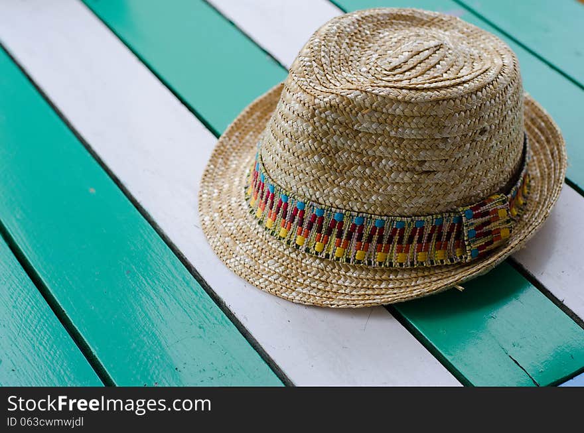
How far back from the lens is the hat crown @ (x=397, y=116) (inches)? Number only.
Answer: 30.4
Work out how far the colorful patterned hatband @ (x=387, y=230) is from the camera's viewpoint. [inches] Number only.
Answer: 31.9
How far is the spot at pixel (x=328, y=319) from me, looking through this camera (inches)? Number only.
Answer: 32.2
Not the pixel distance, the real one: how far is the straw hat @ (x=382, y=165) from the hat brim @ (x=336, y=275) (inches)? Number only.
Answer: 3.6
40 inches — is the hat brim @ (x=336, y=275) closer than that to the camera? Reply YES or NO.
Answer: YES
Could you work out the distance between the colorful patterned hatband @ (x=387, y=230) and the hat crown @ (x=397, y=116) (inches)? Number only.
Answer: 3.4
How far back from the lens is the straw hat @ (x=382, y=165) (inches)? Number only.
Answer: 31.0
